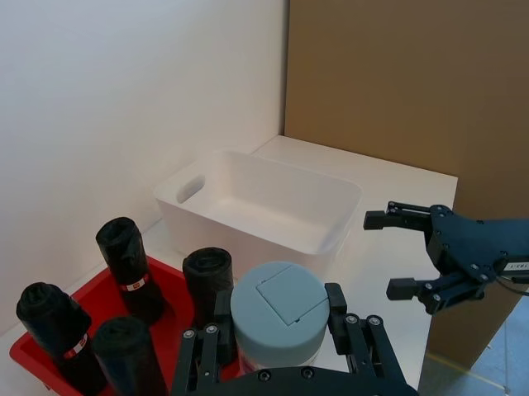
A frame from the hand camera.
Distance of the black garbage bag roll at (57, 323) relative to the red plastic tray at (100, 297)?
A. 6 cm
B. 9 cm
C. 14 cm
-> C
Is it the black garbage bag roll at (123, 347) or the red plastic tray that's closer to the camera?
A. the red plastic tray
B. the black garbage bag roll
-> B
